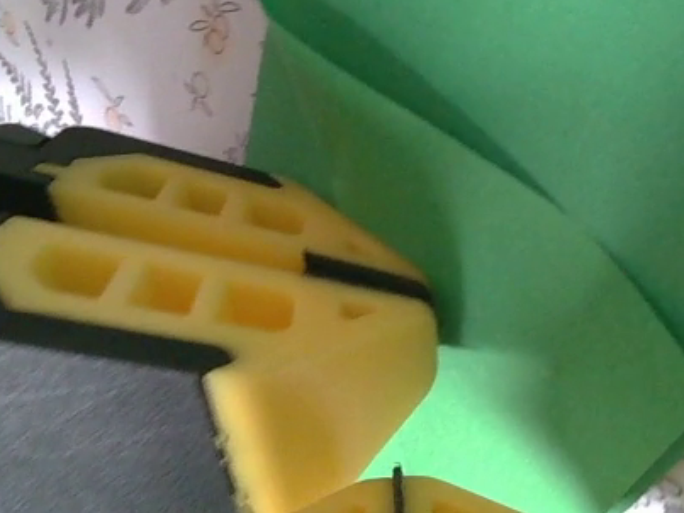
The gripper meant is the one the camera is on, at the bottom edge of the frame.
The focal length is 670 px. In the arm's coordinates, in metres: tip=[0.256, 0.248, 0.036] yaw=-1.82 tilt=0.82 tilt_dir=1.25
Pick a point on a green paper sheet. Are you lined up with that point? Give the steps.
Green paper sheet: pixel (545, 58)
Where the gripper would land if it went straight down: (503, 435)
Gap right in the image ≈ 0.003 m
Gap up in the image ≈ 0.060 m
Image right, in the arm's axes = (cos(yaw), sin(yaw)) = (cos(-1.82), sin(-1.82)) = (-0.247, -0.969)
Image up, in the arm's axes = (-sin(yaw), cos(yaw)) = (0.969, -0.247)
Move = gap right · image right + gap up · image up = 0.003 · (-0.247, -0.969) + 0.060 · (0.969, -0.247) = (0.057, -0.018) m
New position = tip + move = (0.256, 0.248) + (0.057, -0.018) = (0.313, 0.230) m
Length of the move = √(0.057² + (-0.018)²) = 0.060 m
Lined up (within 0.02 m)? 0.060 ≥ 0.02, so no
